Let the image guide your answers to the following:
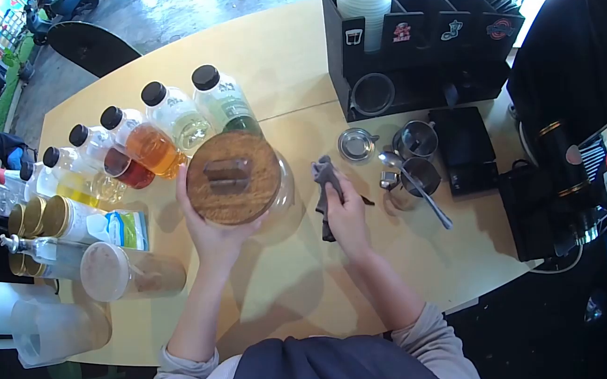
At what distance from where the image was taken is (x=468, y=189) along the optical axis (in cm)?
53.3

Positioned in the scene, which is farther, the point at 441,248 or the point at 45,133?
the point at 45,133

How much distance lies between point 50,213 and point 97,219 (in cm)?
10.8

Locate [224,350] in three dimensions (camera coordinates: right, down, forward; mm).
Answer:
(-148, 316, 486)

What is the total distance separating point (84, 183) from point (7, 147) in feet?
7.216

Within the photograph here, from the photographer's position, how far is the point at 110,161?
523mm

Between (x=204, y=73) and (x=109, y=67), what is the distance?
77.2cm

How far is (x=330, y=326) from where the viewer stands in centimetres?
48.2

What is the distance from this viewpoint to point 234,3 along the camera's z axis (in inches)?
102.78

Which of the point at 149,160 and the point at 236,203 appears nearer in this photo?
the point at 236,203

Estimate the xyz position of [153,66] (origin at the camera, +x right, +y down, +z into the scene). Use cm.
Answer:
(-42.2, -36.5, 69.7)

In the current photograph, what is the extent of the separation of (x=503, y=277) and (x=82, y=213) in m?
0.887

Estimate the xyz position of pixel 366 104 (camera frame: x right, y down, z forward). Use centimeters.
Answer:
(13.5, -17.8, 58.0)

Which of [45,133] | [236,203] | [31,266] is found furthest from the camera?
[45,133]

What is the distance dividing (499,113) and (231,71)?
675 mm

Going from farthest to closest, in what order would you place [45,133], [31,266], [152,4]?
[152,4] > [45,133] > [31,266]

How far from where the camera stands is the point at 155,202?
58.3 centimetres

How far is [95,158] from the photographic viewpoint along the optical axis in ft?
1.572

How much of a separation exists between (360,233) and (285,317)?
8.19 inches

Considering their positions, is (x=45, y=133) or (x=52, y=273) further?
(x=45, y=133)

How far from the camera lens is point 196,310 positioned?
36.0cm

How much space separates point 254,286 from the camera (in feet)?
1.665

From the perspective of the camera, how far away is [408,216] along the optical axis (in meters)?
0.526
